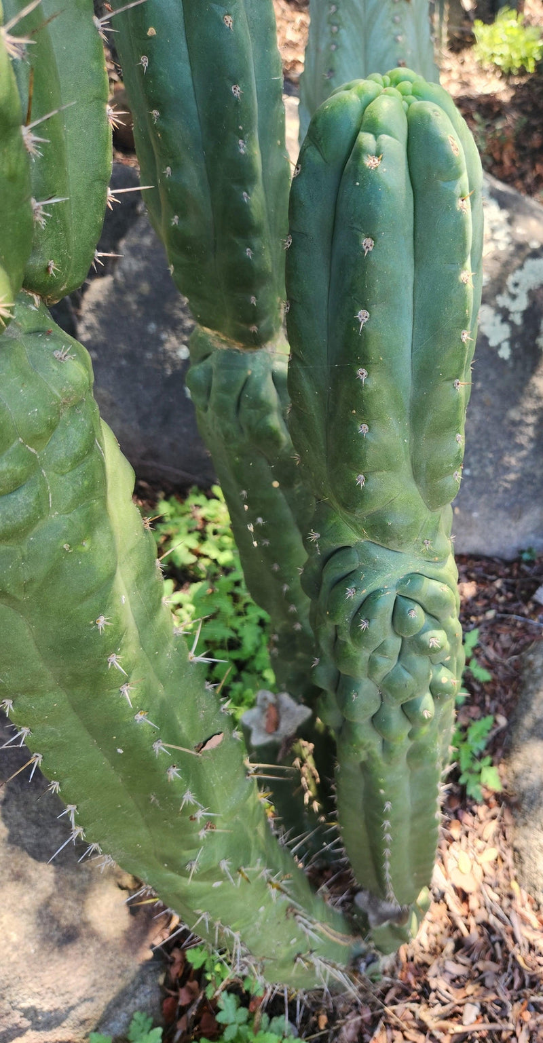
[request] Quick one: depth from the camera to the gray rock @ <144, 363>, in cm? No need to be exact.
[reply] 69 cm
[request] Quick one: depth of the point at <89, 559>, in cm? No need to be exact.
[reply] 30 cm
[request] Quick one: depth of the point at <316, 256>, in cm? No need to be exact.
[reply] 33 cm
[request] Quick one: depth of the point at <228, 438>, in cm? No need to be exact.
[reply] 42 cm
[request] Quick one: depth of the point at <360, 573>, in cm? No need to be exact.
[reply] 36 cm
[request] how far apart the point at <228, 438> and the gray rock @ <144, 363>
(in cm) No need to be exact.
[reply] 30 cm
